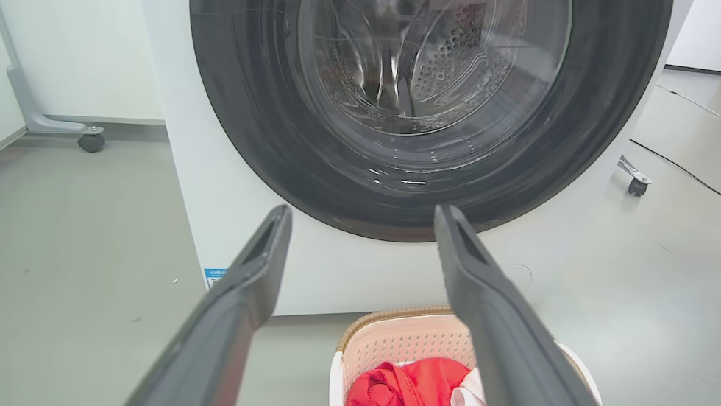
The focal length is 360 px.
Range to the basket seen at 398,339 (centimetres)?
51 cm
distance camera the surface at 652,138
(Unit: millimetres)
1753 mm
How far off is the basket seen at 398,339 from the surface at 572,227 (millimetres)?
334 mm
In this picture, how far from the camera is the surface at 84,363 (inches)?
20 in
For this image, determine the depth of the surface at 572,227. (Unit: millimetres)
575 mm
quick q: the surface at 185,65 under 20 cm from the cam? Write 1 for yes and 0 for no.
0
